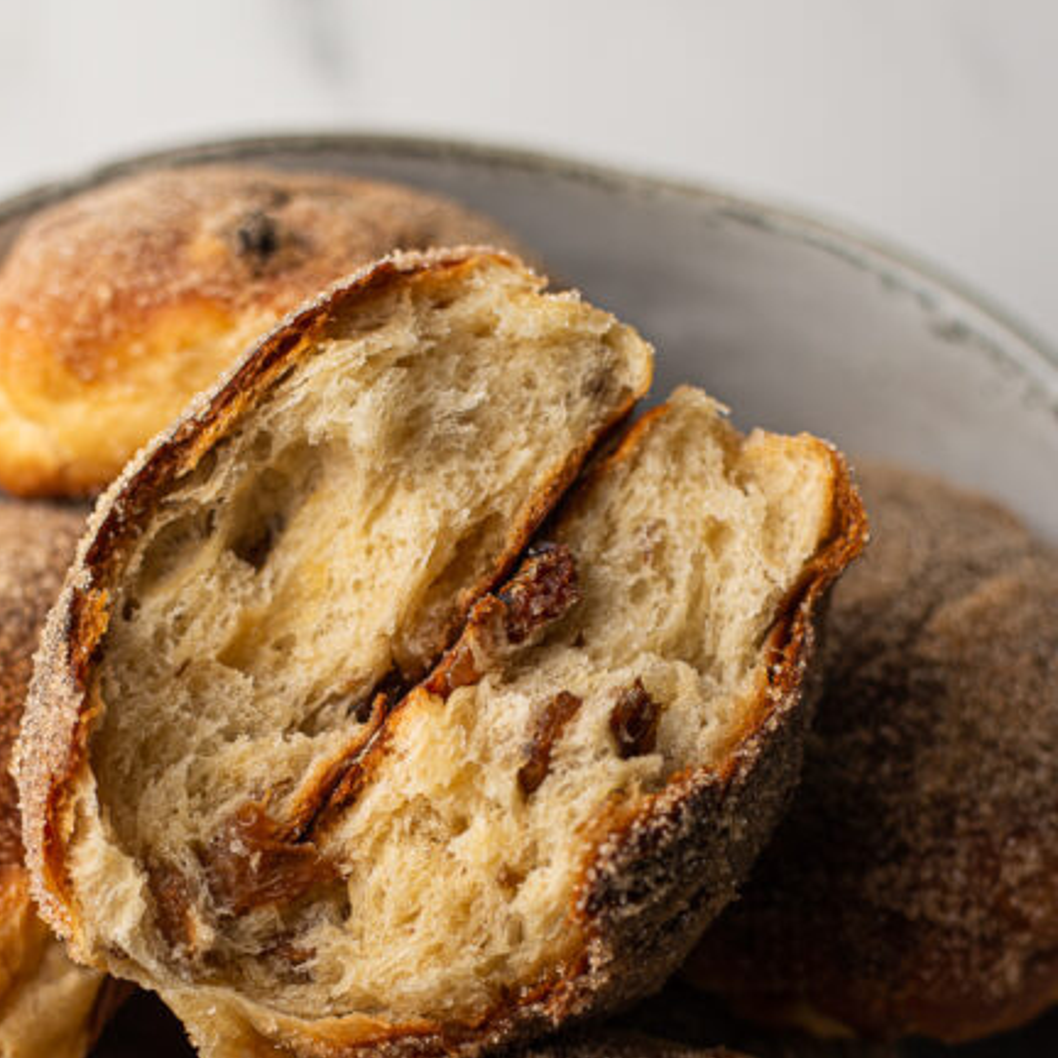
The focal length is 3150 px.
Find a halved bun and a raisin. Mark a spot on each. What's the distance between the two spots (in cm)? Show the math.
Halved bun: at (422, 682), depth ≈ 31.7 cm
Raisin: at (260, 863), depth ≈ 31.2 cm
Gap in the image plane ≈ 2.4 cm
Depth gap = 31.7 - 31.2 = 0.5 cm
Straight-line distance = sqrt(gap in the image plane^2 + depth gap^2) = sqrt(2.4^2 + 0.5^2) = 2.5 cm
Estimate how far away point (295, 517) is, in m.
0.320
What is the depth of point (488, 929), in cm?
30.8
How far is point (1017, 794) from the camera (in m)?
0.358
